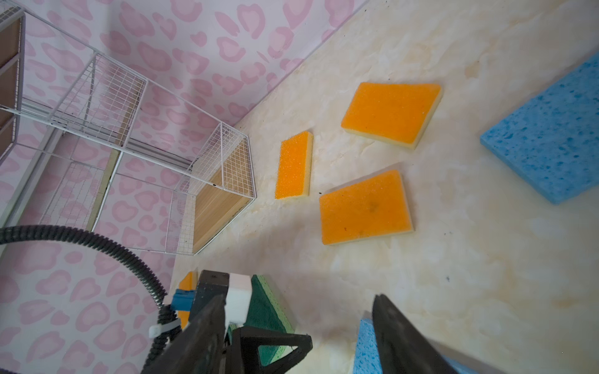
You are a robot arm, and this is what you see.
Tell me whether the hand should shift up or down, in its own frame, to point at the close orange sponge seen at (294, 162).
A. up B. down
B
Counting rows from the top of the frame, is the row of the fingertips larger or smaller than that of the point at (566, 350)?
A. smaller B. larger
A
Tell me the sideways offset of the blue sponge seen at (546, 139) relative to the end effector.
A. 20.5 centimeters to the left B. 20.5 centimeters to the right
B
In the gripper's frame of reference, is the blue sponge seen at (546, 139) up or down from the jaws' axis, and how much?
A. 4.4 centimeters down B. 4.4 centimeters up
B
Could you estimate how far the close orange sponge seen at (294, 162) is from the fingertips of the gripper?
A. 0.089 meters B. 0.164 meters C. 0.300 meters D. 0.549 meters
C
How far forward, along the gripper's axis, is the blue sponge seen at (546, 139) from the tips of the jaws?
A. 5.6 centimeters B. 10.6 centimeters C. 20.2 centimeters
B
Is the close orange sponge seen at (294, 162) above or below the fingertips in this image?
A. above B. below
A
